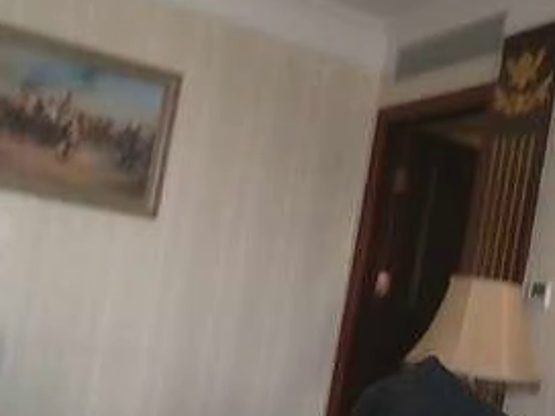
nearest pick (point 511,190, point 182,43): point 511,190
distance from camera to point 468,251: 2.95 metres
point 515,300 distance from viewpoint: 2.43 metres
point 531,253 depth estimate: 2.67 metres
nearest pick (point 331,412, point 482,66): point 482,66
